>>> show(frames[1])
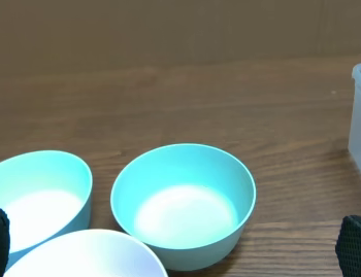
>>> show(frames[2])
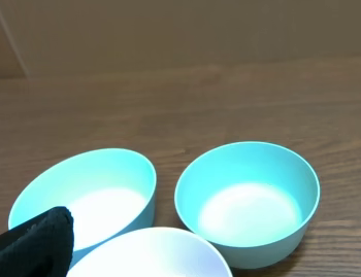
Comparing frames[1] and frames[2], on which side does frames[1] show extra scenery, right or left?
right
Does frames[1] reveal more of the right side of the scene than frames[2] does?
yes
